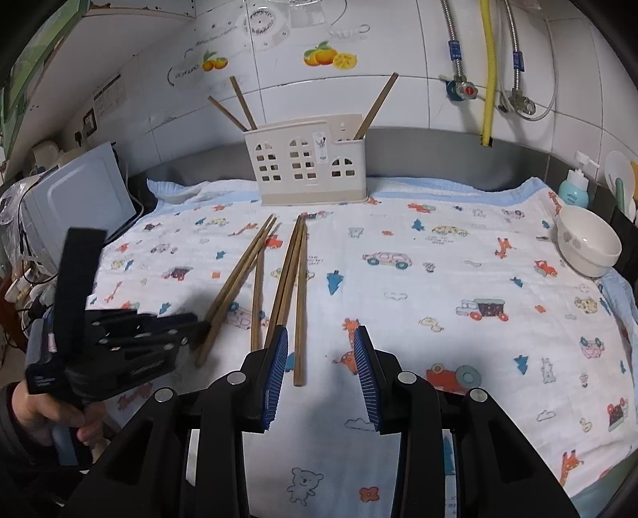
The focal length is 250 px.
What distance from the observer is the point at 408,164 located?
429 mm

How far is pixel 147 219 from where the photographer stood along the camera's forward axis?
506mm

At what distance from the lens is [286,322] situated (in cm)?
21.9

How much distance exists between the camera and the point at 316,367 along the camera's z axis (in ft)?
0.60

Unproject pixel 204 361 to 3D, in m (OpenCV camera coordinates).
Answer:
(-0.103, 0.082, 0.195)

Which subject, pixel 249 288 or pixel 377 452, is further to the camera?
pixel 249 288

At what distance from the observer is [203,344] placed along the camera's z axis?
0.21 meters

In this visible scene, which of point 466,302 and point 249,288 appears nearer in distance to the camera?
point 466,302

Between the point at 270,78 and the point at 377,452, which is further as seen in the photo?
the point at 270,78

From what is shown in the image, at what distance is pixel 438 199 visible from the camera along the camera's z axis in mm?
379

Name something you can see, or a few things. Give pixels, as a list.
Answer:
- soap bottle [574,187]
- tiled wall [399,40]
- white bowl [588,247]
- white appliance [80,199]

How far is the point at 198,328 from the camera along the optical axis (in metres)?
0.20

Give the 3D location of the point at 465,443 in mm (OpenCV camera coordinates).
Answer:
(44, 52, 50)

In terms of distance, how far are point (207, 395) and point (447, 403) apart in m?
0.08

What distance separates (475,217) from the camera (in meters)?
0.32

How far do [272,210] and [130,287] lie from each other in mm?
271

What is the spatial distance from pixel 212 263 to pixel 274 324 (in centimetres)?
15.1

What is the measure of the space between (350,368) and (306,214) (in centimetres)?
26.3
